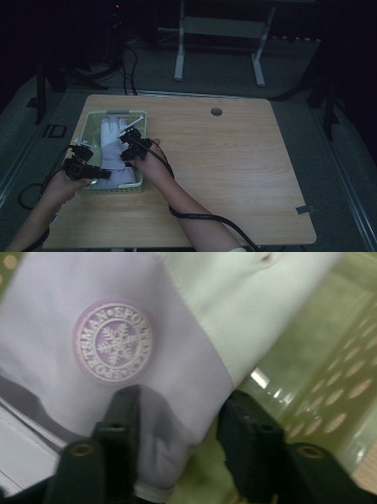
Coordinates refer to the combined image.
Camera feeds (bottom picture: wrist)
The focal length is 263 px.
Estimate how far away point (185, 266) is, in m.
0.089
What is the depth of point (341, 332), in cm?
15.8
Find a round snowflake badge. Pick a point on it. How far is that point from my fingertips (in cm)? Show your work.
Where the fingertips would meet: at (174, 411), depth: about 11.2 cm
Round snowflake badge: at (113, 343), depth: about 9.0 cm
Ahead = object depth - fingertip depth = 9.0 - 11.2 = -2.2 cm
Right of the fingertips: about -2.3 cm
Down from the fingertips: about -2.5 cm
Distance = sqrt(ahead^2 + right^2 + down^2) = sqrt((-2.2)^2 + (-2.3)^2 + (-2.5)^2) = 4.0 cm
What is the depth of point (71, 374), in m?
0.091
